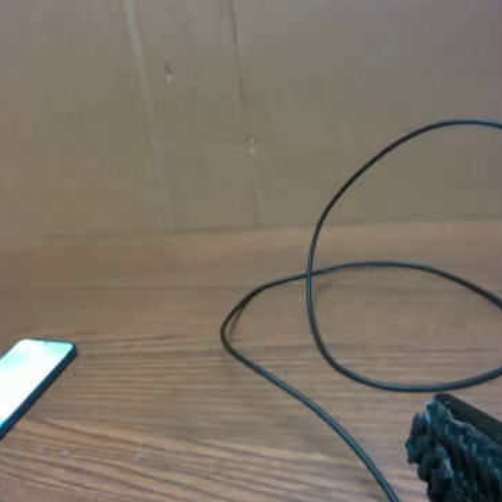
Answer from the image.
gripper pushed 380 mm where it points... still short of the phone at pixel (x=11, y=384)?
No.

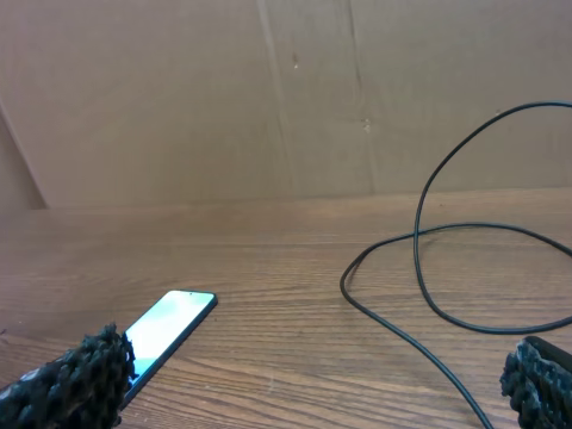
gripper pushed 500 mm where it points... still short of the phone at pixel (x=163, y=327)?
No.

